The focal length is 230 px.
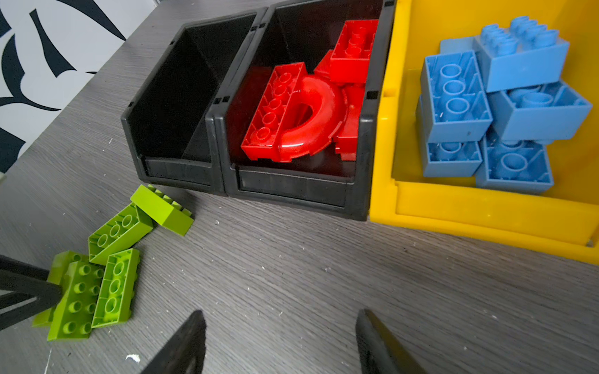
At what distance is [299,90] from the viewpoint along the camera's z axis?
0.723 ft

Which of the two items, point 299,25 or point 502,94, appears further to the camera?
point 299,25

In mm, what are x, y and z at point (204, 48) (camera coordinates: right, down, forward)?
(-122, -165, 291)

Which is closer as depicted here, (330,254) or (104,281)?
(330,254)

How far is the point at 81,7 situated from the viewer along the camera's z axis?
0.504m

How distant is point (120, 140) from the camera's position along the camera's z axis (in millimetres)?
352

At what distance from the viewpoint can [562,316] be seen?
0.143m

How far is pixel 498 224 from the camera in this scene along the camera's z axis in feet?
0.451

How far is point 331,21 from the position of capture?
227mm

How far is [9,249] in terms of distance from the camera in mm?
310

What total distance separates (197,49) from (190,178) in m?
0.174

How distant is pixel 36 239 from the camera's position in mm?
303

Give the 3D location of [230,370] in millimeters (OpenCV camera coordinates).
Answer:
(-51, 127, 171)

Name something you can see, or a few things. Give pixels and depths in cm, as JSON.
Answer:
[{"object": "yellow plastic bin", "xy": [487, 222], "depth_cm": 13.9}]

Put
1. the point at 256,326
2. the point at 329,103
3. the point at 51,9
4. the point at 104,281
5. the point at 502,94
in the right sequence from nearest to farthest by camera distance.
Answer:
the point at 502,94 → the point at 256,326 → the point at 329,103 → the point at 104,281 → the point at 51,9

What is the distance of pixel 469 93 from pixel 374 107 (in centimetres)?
8.2

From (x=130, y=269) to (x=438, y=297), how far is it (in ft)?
0.877

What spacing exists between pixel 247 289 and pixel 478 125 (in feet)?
0.651
